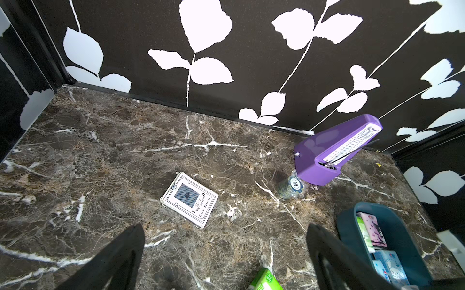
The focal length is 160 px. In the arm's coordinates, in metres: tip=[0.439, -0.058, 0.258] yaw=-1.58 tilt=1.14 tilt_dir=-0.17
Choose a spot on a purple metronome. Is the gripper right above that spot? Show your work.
Purple metronome: at (325, 151)
Going straight down, the gripper lands at: (182, 258)
Offset right in the image ≈ 0.297 m
Offset up in the image ≈ 0.201 m
Image right, in the arm's axes = (cos(yaw), sin(yaw)) = (cos(-1.58), sin(-1.58)) = (-0.009, -1.000)
Image up, in the arm's axes = (-sin(yaw), cos(yaw)) = (1.000, -0.009)
Move = offset right × image right + offset up × image up = 0.297 × (-0.009, -1.000) + 0.201 × (1.000, -0.009) = (0.198, -0.299) m
Target = tip + move = (0.439, -0.058) + (0.198, -0.299) = (0.637, -0.357) m
Distance to move = √(0.198² + (-0.299)²) = 0.359 m
Lined up (within 0.02 m)? 0.359 ≥ 0.02, so no
